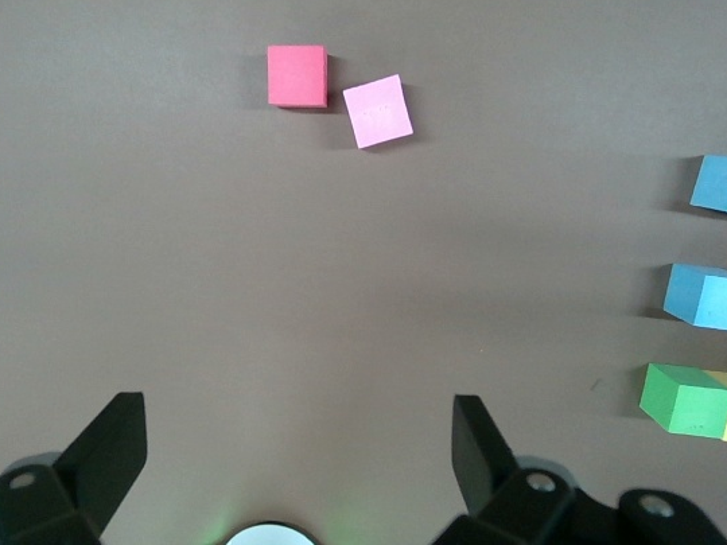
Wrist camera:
1. Please give the three-axis offset from the jaws to the pink block seen at (295, 66).
Left by 2.8 cm, up by 19.6 cm and forward by 39.7 cm
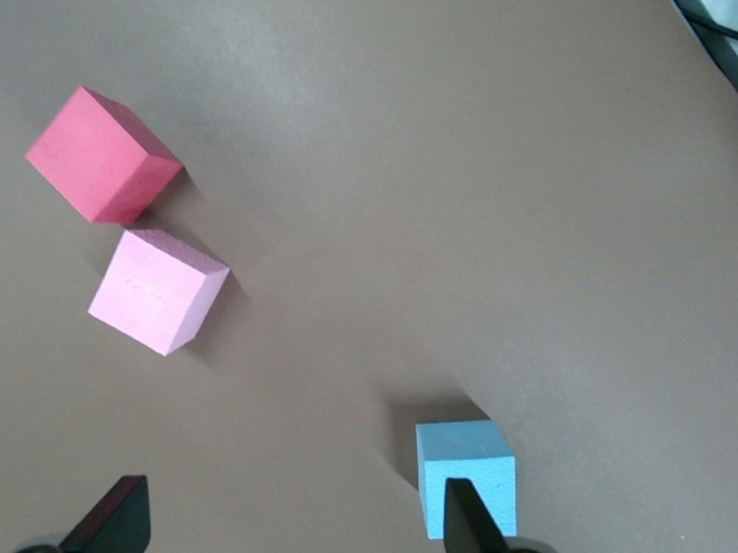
2. Please give the three-axis offset from the jaws to the pink block seen at (97, 154).
Left by 13.5 cm, up by 15.0 cm and forward by 16.3 cm
